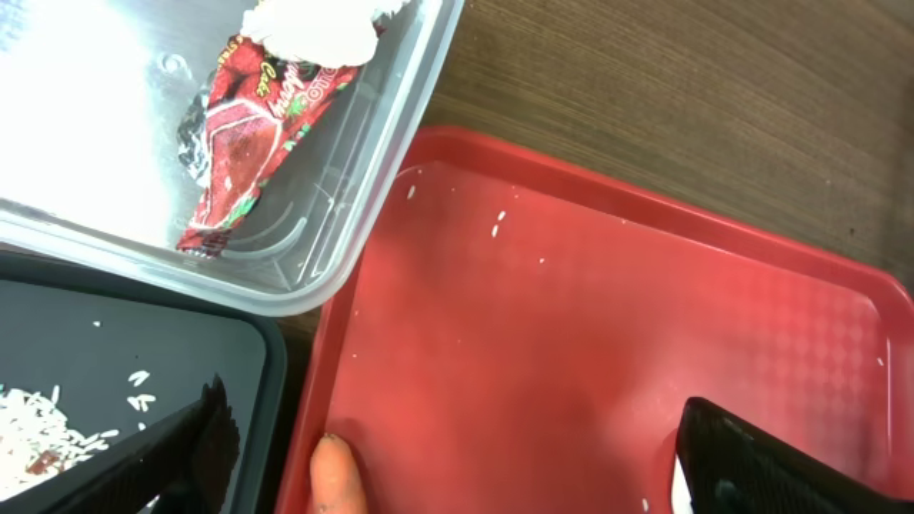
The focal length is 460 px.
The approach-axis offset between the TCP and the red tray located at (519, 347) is 0.128 m.
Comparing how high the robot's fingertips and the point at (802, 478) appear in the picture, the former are higher.
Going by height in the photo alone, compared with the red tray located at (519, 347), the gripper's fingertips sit lower.
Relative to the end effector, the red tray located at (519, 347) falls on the right.
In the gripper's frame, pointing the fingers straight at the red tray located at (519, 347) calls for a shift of 0.033 m to the right and 0.077 m down.
